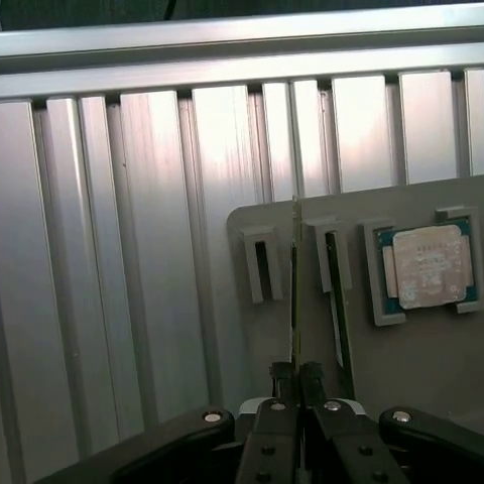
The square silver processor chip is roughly 4.7 centimeters across.
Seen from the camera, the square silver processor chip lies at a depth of 21.4 centimeters.
